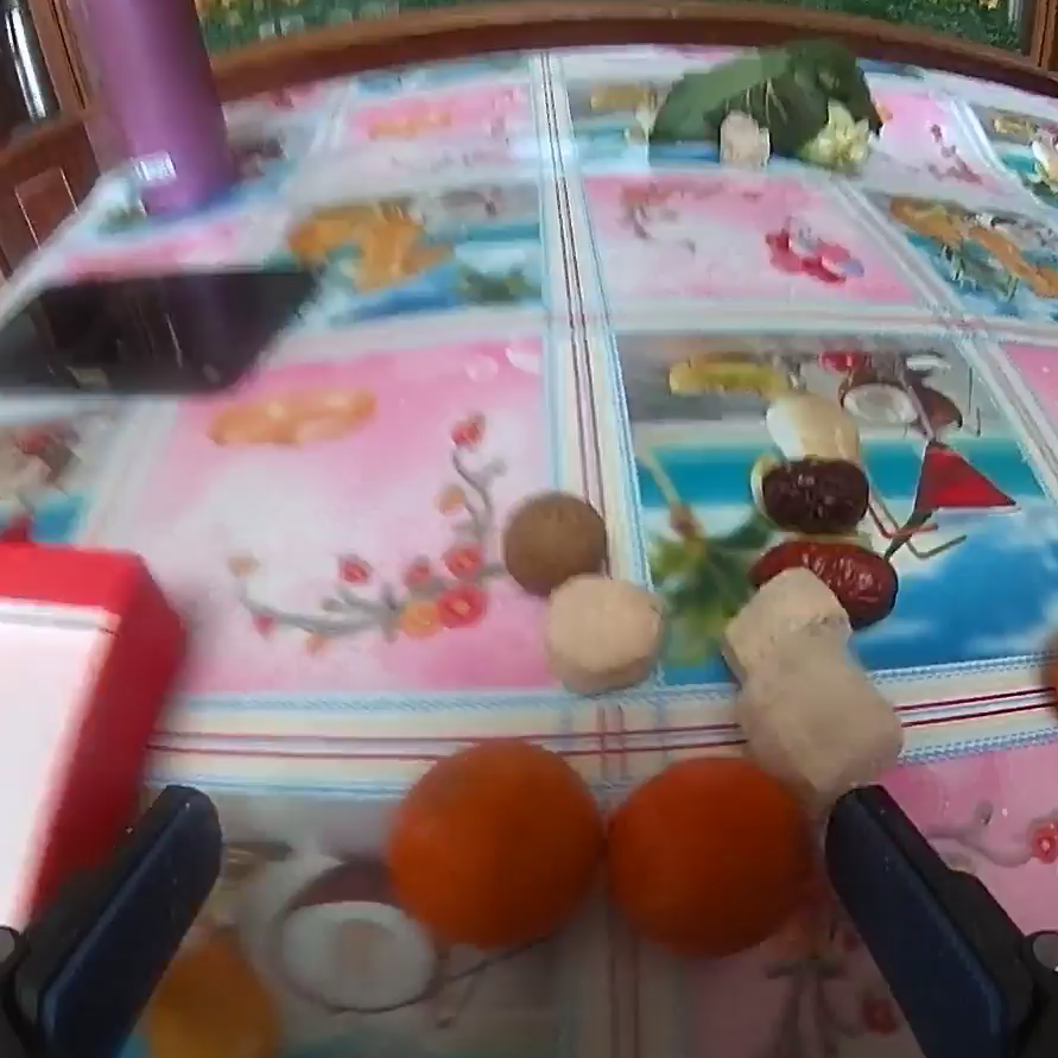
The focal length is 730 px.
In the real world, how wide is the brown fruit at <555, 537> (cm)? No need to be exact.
2 cm
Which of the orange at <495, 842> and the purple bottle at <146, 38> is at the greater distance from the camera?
the purple bottle
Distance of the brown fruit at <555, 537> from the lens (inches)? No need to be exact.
6 in
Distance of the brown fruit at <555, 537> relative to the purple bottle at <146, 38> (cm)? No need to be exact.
37 cm
